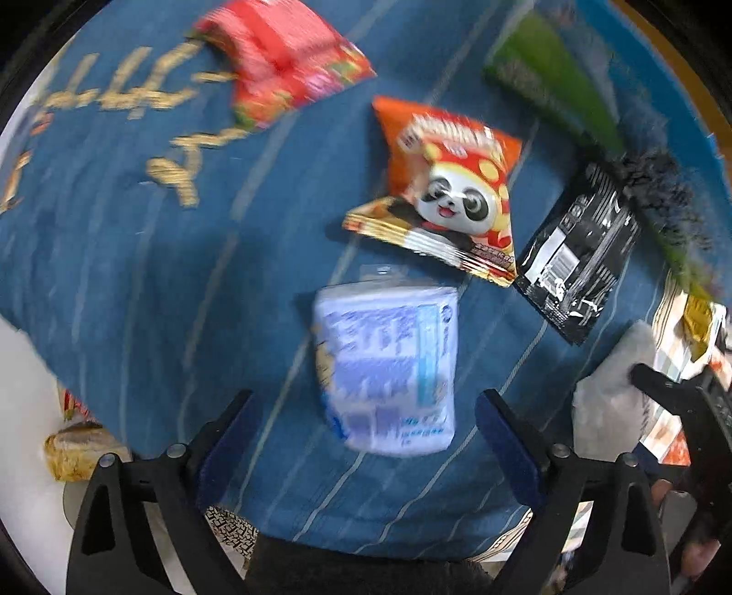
From the camera, how far is point 325,133?
A) 12.2 cm
B) 22.9 cm
Answer: A)
Which is the closer of the two, point 405,516 or point 535,361?
A) point 535,361
B) point 405,516
Answer: A)
What is the true 3D distance from point 258,248 to point 405,516?
A) 8.6 cm
B) 36.2 cm
C) 13.9 cm
D) 22.5 cm
Answer: D)
Which is closest to the camera between point 258,248 and point 384,498?
A) point 258,248
B) point 384,498
Answer: A)
From point 384,498, how far is point 535,361?
A) 14.6 cm
B) 30.5 cm
Answer: A)
Where along the depth axis is point 576,362, counting from the camera?
A) 7.9 cm
B) 3.9 cm
C) 16.0 cm
D) 1.9 cm
Answer: C)
How far apart are point 348,475 and point 325,133 in real space, point to point?
A) 39.6 cm
B) 11.0 cm
C) 20.9 cm
Answer: C)
